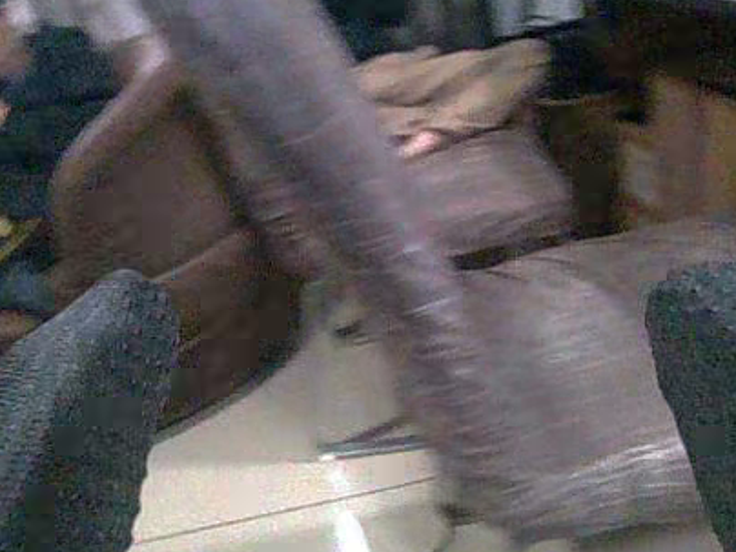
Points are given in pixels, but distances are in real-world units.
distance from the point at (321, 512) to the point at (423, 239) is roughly 74.4 centimetres
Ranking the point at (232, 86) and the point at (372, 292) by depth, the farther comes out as the point at (372, 292).
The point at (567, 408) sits 71.6 centimetres from the camera.
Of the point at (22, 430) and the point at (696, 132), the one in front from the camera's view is the point at (22, 430).
